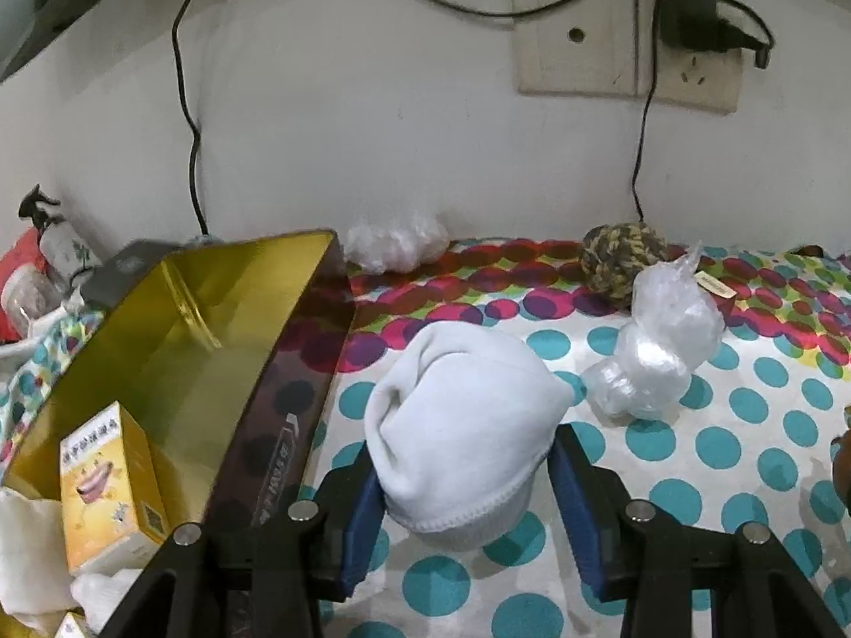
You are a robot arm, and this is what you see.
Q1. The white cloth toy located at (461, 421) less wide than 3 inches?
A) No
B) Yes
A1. B)

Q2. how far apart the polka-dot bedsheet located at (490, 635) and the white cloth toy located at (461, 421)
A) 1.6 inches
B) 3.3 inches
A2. B)

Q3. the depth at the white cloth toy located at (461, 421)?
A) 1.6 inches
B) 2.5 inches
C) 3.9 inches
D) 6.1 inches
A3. C)

